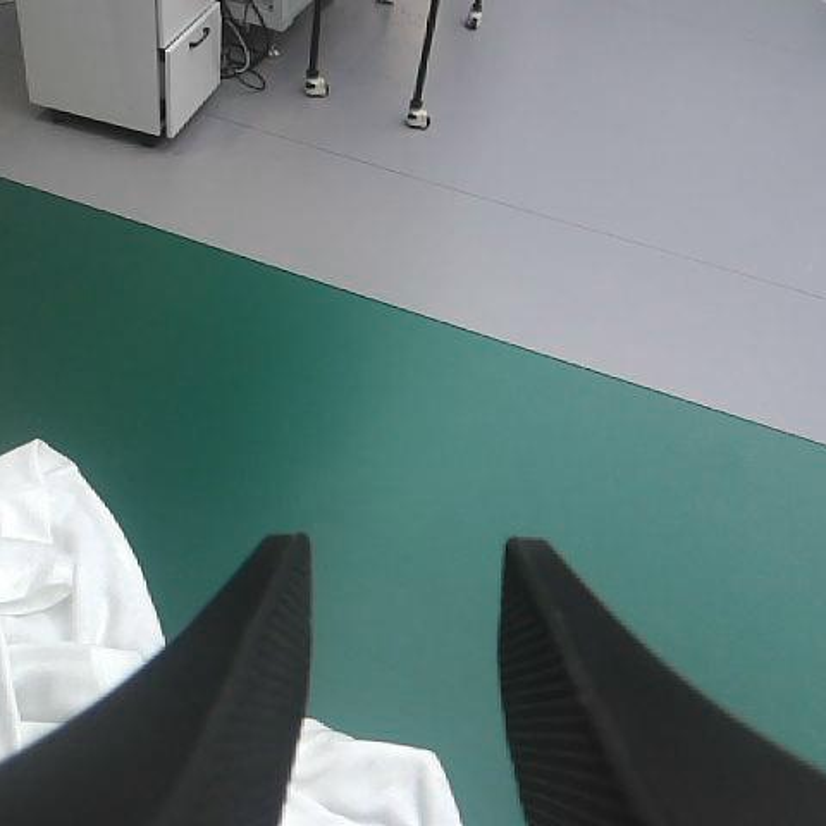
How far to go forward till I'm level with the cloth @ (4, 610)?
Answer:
Approximately 308 millimeters.
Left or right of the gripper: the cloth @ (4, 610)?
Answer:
Left, I think.
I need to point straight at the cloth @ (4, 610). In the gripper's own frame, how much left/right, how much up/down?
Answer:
Shift 228 millimeters to the left and 228 millimeters down.
